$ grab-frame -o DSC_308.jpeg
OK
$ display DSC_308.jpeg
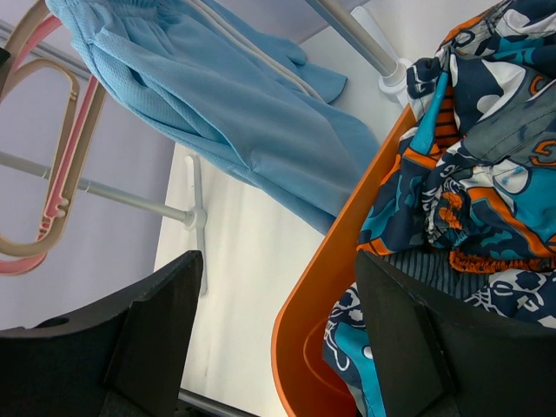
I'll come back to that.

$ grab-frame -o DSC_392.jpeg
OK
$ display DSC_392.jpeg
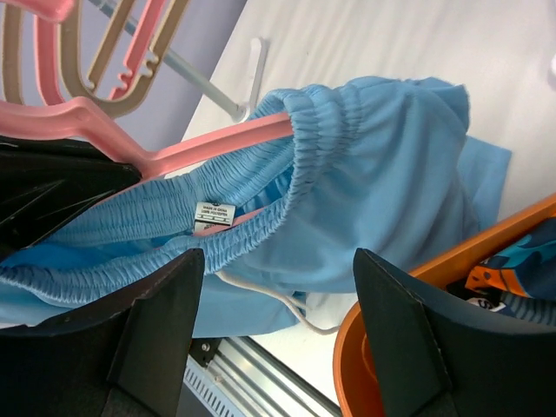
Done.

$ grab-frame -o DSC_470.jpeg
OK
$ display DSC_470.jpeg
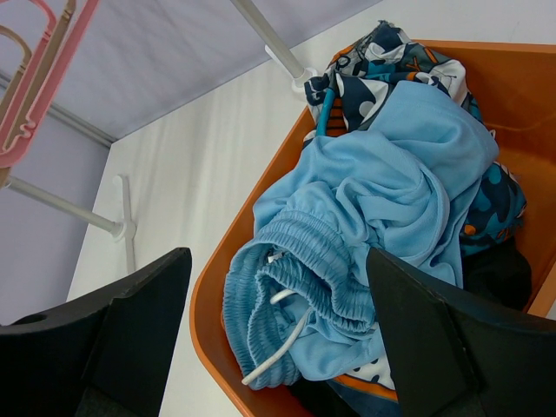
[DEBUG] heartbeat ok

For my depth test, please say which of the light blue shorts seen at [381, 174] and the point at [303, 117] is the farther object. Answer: The point at [303, 117]
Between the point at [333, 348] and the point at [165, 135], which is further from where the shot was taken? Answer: The point at [165, 135]
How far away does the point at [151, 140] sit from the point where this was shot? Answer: 912 millimetres
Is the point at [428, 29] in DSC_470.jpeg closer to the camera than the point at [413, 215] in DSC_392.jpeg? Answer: No
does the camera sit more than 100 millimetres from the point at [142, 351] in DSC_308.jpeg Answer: No
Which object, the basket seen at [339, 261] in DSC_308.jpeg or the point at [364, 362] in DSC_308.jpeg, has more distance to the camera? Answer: The basket seen at [339, 261] in DSC_308.jpeg
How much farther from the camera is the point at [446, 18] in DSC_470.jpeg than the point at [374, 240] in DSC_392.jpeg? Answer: 274 millimetres
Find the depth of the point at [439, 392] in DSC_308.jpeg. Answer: 73 millimetres
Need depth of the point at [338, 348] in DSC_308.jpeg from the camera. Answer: 275 millimetres
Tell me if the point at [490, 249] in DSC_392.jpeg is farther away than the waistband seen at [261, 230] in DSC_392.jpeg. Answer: Yes
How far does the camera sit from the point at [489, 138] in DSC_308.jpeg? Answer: 231 millimetres
